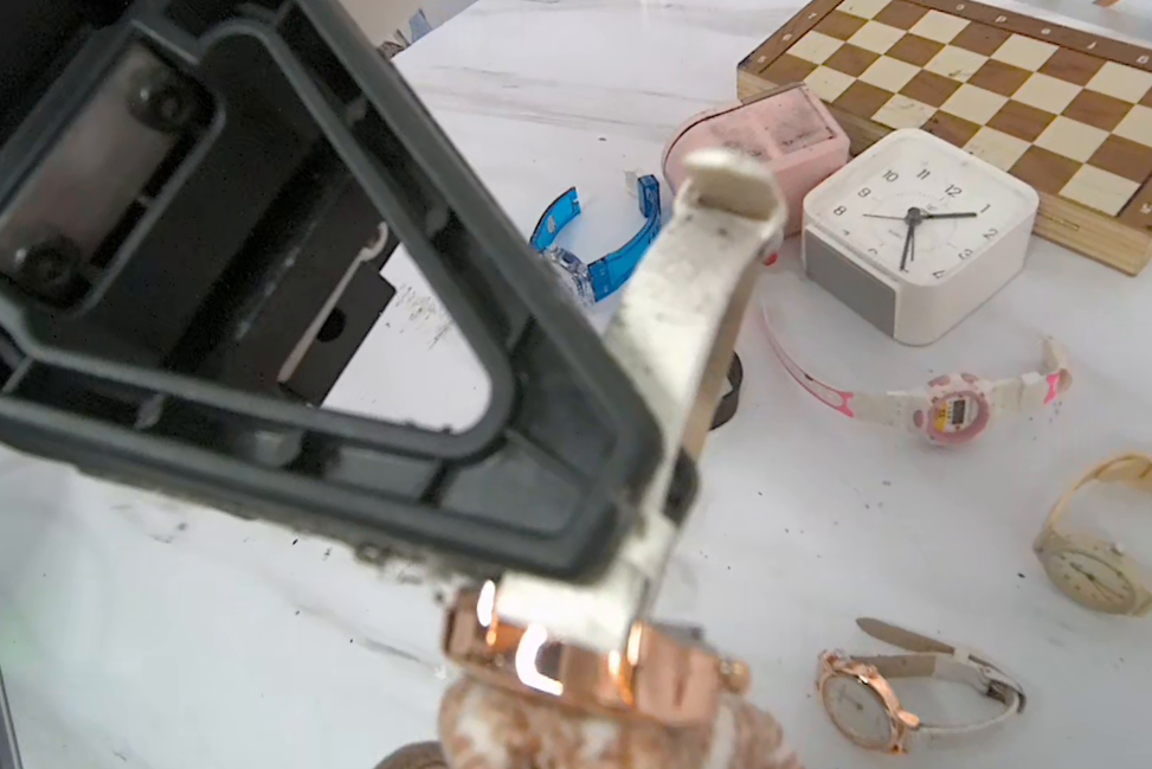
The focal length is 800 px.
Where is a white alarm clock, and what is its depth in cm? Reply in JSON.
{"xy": [916, 222], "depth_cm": 39.5}
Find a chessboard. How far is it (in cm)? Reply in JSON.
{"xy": [1114, 123], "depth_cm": 40.9}
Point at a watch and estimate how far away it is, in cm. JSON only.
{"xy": [1091, 568], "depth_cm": 30.4}
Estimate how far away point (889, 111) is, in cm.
45.5
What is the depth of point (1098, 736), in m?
0.280
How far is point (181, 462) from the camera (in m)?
0.082
